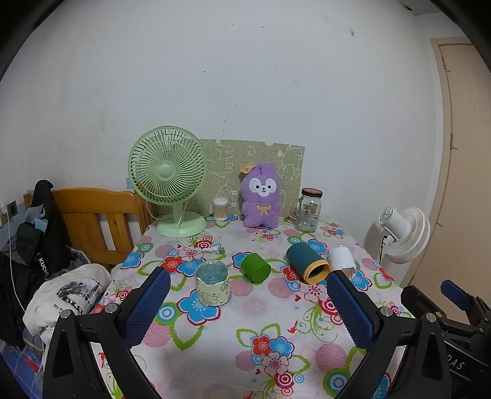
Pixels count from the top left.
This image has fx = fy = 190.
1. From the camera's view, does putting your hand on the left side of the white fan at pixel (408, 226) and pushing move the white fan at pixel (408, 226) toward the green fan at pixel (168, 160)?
no
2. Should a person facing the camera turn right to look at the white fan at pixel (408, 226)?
no
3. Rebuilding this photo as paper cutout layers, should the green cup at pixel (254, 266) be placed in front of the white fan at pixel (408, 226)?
yes
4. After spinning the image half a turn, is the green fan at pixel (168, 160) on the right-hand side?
yes
